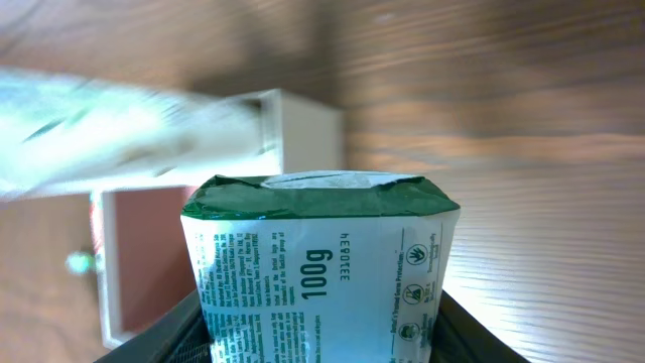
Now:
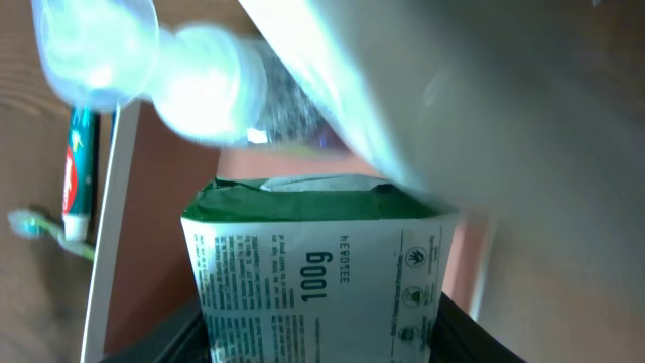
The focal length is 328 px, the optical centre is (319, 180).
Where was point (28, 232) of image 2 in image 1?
[82, 266]
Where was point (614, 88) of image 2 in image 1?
[413, 73]
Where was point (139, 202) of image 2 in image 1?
[125, 223]
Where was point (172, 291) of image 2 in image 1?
[167, 284]
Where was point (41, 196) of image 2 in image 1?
[85, 238]
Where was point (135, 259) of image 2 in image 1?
[131, 262]
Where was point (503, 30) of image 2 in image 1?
[338, 48]
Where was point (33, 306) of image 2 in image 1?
[95, 320]
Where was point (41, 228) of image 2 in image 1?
[89, 261]
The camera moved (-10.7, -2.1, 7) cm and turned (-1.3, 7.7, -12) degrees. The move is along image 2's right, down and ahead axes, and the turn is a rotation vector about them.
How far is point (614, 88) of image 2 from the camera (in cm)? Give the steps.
In image 1: (413, 73)
Lens distortion: small
With the camera's turn undone = (413, 73) rotated by (1.3, -7.7, 12) degrees = (388, 85)
Shift in x = 388 - 614 = -226 px
Pixels from centre = 388 - 319 = 69 px
Depth = (focal length * move right - pixels from centre * move ahead) / shift = (328 * (-10.7) - 69 * 7) / (-226) = (-3509.6 - 483) / (-226) = -3992.6 / (-226) = 17.7 cm
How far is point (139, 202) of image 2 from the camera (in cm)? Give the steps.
In image 1: (125, 223)
Lens distortion: small
With the camera's turn undone = (125, 223) rotated by (1.3, -7.7, 12) degrees = (56, 169)
Shift in x = 56 - 139 = -83 px
Pixels from centre = 56 - 319 = -263 px
Depth = (focal length * move right - pixels from centre * move ahead) / shift = (328 * (-10.7) - (-263) * 7) / (-83) = (-3509.6 - (-1841)) / (-83) = -1668.6 / (-83) = 20.1 cm
